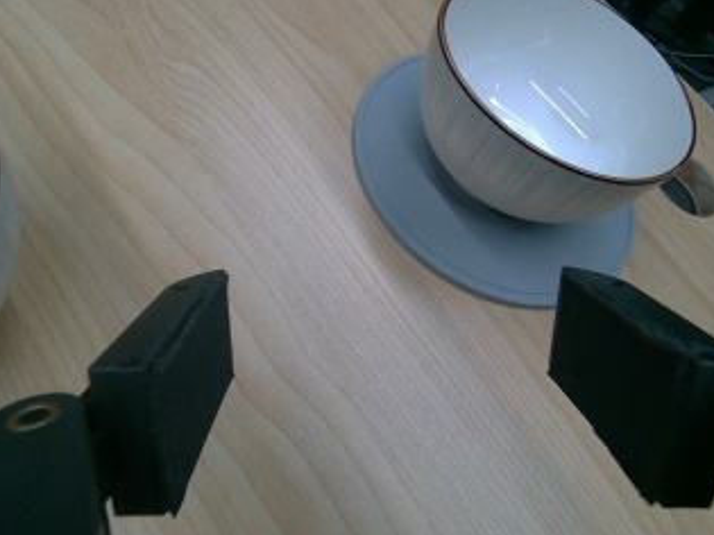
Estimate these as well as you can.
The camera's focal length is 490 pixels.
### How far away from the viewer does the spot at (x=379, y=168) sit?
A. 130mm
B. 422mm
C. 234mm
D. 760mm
C

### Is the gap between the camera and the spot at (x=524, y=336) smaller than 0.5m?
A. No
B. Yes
B

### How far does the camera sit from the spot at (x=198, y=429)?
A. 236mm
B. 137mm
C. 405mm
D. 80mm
D

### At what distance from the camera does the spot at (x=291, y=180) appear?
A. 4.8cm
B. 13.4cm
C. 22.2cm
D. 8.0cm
C

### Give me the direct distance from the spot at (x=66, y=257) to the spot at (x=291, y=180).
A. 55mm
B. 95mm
B

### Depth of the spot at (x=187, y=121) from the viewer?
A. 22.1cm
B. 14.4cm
A

